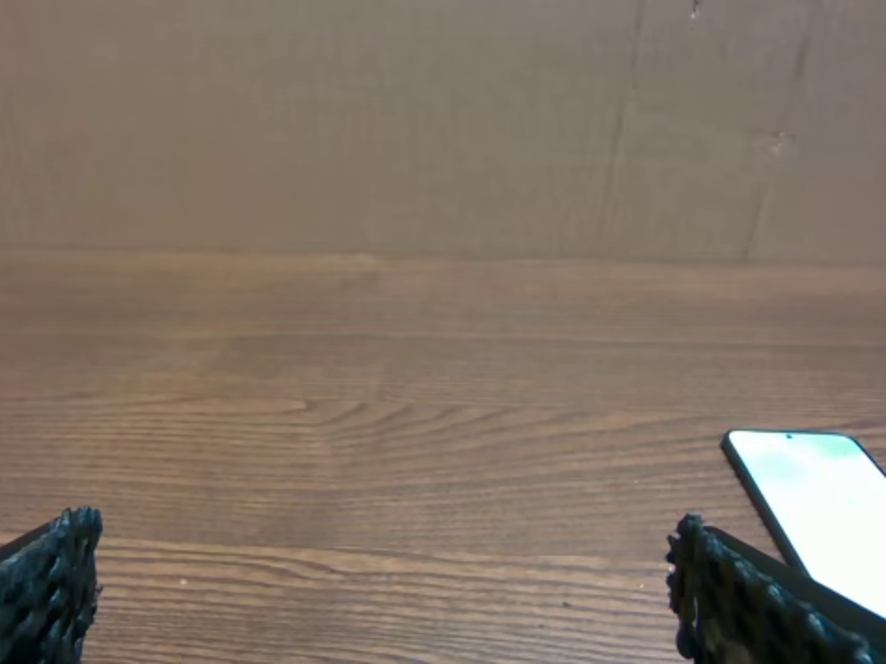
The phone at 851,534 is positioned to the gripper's right.
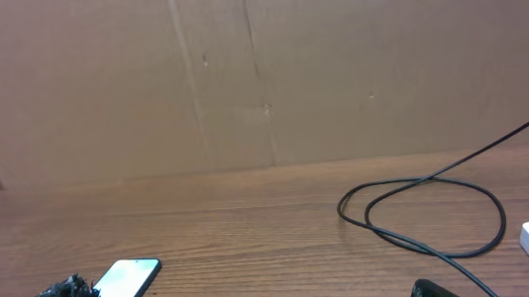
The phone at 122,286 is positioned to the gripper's left.
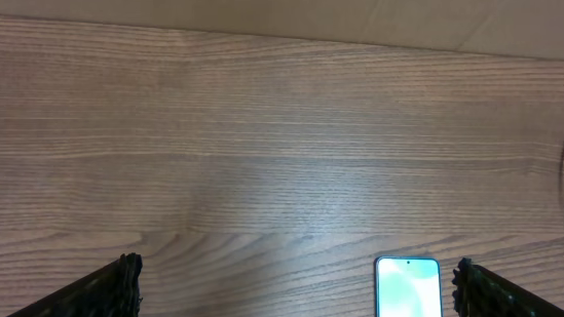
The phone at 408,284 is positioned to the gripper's right.
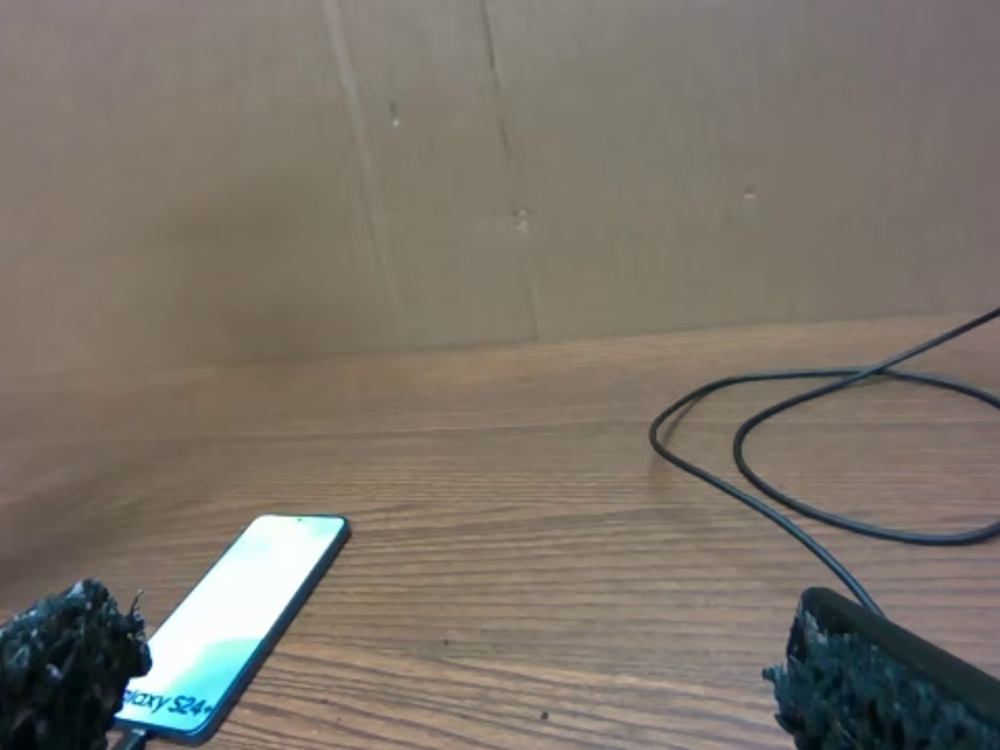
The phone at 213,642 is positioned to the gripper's left.
